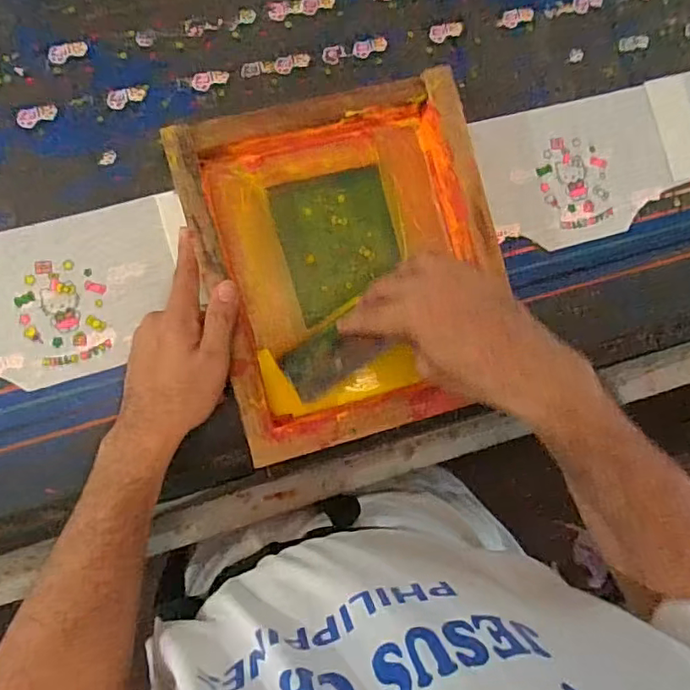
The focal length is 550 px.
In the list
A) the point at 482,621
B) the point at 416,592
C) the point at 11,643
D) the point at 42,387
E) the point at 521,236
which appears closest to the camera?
the point at 482,621

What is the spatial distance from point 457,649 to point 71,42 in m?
0.552

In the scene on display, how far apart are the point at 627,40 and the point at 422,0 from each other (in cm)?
21.8

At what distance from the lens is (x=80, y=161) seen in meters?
0.479

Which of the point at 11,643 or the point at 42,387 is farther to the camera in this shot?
the point at 42,387

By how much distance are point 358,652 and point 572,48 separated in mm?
567

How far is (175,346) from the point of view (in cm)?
41.1

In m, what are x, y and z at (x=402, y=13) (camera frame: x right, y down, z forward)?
(0.056, -0.324, 0.523)

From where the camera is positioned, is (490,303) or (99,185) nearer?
(490,303)

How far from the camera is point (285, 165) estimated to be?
49.2 centimetres

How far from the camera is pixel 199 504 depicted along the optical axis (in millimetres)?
493

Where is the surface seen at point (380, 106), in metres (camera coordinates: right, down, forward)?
(0.031, -0.210, 0.473)

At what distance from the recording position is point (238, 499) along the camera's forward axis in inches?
19.76

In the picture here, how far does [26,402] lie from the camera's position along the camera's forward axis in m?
0.465

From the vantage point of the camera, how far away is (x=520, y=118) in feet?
1.725

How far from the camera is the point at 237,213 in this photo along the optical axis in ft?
1.610

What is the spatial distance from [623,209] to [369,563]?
422mm

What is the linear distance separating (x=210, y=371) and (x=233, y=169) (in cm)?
19.1

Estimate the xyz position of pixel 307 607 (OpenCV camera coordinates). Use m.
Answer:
(-0.023, 0.155, 0.338)

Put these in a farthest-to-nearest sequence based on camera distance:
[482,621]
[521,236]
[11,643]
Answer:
[521,236], [11,643], [482,621]

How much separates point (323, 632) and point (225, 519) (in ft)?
0.688

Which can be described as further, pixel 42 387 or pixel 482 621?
pixel 42 387

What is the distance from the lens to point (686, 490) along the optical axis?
13.96 inches
